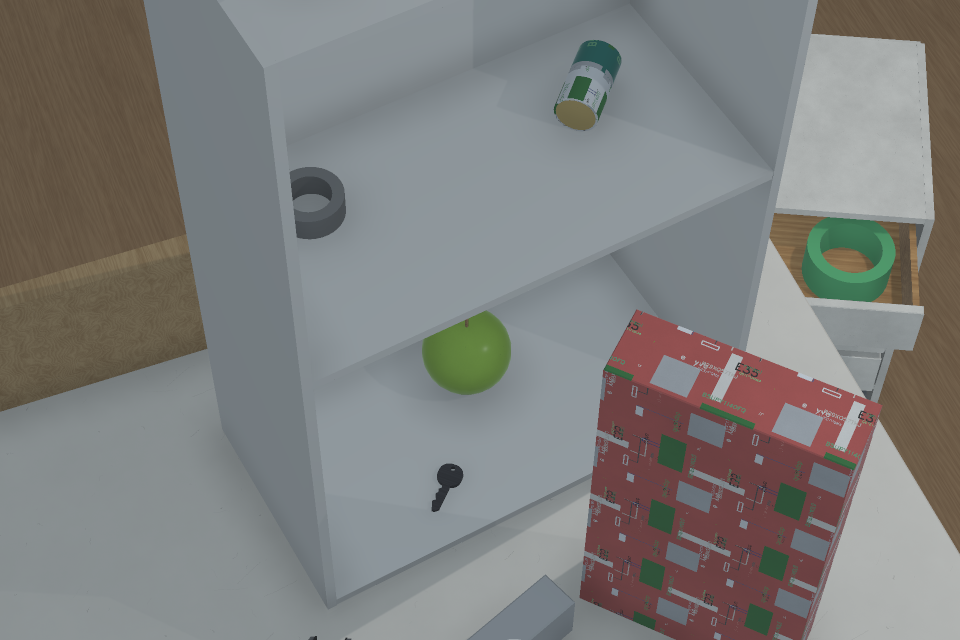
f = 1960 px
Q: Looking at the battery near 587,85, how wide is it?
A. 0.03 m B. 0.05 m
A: A
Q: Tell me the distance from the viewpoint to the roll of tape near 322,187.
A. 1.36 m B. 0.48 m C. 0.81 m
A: A
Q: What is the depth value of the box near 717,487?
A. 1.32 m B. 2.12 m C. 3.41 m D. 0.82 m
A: A
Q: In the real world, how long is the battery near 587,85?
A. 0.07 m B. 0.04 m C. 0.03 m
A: A
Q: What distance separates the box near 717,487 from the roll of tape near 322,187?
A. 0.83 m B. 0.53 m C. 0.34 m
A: C
